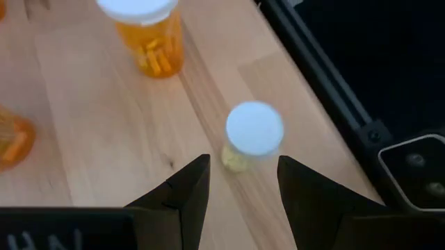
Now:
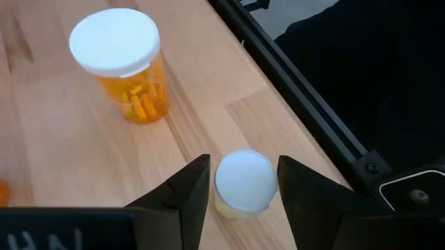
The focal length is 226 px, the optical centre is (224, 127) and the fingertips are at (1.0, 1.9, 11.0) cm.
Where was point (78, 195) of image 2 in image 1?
[96, 145]
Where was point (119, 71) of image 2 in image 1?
[139, 18]
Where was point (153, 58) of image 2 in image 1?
[173, 8]
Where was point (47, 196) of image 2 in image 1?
[69, 142]
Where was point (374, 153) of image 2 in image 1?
[378, 122]
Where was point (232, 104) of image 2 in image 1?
[244, 65]
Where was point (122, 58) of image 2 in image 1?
[143, 5]
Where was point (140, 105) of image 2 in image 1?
[156, 59]
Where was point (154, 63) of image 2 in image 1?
[173, 14]
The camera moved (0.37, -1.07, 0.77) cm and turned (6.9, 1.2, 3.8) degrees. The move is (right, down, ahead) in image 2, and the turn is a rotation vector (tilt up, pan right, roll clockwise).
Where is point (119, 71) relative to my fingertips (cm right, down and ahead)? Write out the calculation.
Same point in image 1: (139, 18)
Lens distortion: small
With the camera's turn undone = (139, 18) rotated by (-6.9, -1.2, -3.8) degrees = (132, 55)
Parallax in y = 55 - 71 = -16 px
Pixels from centre = 55 - 127 = -72 px
Depth = (focal length × move down - pixels from centre × move ahead) / parallax = (226 × (-1.07) - (-72) × 0.77) / (-16) = (-241.82 - (-55.44)) / (-16) = -186.38 / (-16) = 11.6 cm
Right of the camera = (x - centre x) × depth / focal length = (119 - 224) × 11.6 / 226 = -5.4 cm
Down from the camera = (y - centre y) × depth / focal length = (71 - 127) × 11.6 / 226 = -2.9 cm
From the fingertips = (right, down, depth) - fingertips = (-5.4, -2.9, 11.6) - (1.0, 1.9, 11.0) = (-6.4, -4.8, 0.6) cm
Would closing now pinch that exact spot? no
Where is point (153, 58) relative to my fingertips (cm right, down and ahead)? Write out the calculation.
Same point in image 1: (173, 8)
Lens distortion: small, but the point shifts too little to triangulate reliably
Estimated depth ≈ 12.4 cm
Right of the camera = (x - centre x) × depth / focal length = (153 - 224) × 12.4 / 226 = -3.9 cm
Down from the camera = (y - centre y) × depth / focal length = (58 - 127) × 12.4 / 226 = -3.8 cm
From the fingertips = (right, down, depth) - fingertips = (-3.9, -3.8, 12.4) - (1.0, 1.9, 11.0) = (-4.9, -5.7, 1.4) cm
Would closing now pinch that exact spot? no
